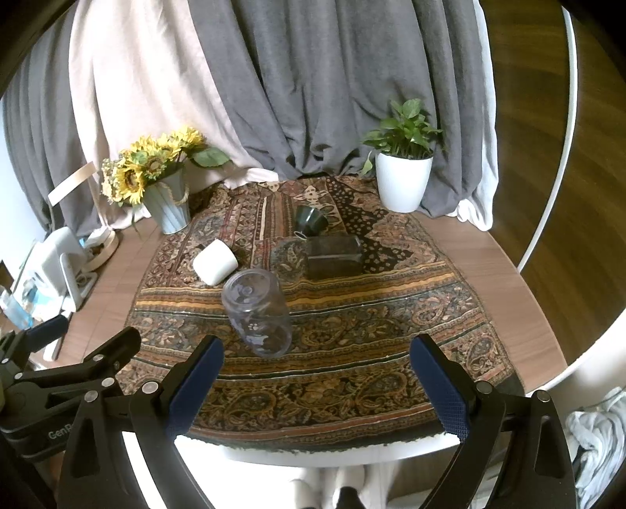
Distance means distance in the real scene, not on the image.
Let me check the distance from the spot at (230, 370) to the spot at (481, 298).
The direct distance between the spot at (230, 370) and the spot at (481, 298) works out to 43.5 cm.

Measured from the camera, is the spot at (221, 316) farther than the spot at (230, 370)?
Yes

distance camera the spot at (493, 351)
Relative to the camera, the spot at (493, 351) sits at a depth of 28.6 cm.

